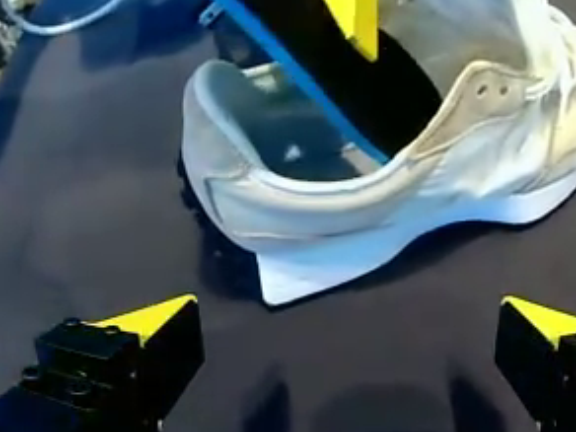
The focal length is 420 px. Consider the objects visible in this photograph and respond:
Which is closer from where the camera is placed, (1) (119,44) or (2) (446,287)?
(2) (446,287)

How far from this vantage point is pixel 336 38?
0.148 metres

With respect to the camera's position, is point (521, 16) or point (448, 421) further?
point (448, 421)

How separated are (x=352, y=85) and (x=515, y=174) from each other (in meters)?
0.102

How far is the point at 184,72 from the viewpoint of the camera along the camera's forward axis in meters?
0.344

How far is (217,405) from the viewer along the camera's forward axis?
0.207 meters

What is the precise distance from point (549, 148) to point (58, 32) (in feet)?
1.815

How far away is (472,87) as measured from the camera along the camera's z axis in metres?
0.140

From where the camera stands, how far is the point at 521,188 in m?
0.195

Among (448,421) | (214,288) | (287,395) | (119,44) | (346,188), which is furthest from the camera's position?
(119,44)

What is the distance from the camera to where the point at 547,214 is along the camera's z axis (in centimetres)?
21.6

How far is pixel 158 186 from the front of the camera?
11.24 inches

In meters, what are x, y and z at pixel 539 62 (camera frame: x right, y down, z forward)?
(0.105, -0.063, 0.143)

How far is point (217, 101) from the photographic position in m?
0.150

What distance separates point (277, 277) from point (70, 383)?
153 mm

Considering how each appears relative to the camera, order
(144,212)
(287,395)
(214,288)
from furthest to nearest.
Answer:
(144,212)
(214,288)
(287,395)

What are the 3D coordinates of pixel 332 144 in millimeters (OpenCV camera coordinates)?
(22, -35, 202)

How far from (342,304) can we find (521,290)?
0.326ft

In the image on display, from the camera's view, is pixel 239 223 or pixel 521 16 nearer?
pixel 521 16

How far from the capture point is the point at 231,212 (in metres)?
0.175

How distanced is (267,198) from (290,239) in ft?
0.100

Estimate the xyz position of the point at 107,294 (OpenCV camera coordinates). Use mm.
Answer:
(-119, 54, 252)

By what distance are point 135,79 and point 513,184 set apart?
1.070 ft
